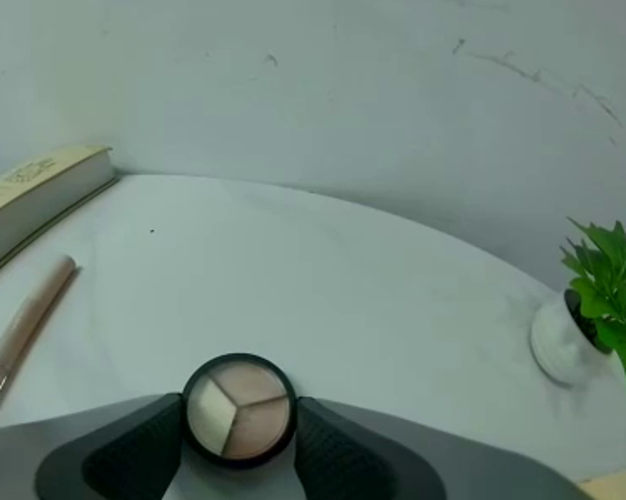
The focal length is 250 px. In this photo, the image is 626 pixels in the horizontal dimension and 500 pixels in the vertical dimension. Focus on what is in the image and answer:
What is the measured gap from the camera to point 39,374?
0.077 m

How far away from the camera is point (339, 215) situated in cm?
24.6

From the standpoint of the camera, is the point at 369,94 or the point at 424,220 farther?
the point at 424,220

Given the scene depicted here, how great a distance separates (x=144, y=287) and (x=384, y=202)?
245 mm

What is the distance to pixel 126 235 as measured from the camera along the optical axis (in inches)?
7.06

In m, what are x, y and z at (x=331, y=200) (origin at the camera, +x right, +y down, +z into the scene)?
(0.019, -0.051, 0.267)

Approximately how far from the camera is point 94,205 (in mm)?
211

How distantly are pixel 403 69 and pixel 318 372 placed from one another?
24.6 cm

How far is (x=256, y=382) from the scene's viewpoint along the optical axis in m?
0.094

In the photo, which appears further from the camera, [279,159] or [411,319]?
[279,159]

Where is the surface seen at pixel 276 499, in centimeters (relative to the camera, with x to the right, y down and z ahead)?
(-0.8, 10.0, 7.4)

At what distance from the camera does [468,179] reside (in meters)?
0.254

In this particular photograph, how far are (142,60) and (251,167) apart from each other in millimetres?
166

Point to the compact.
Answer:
[241, 407]

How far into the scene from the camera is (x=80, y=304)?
0.119m

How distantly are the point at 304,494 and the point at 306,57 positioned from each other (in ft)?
0.972

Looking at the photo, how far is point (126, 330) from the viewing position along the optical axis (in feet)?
0.377

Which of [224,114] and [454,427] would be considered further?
[224,114]
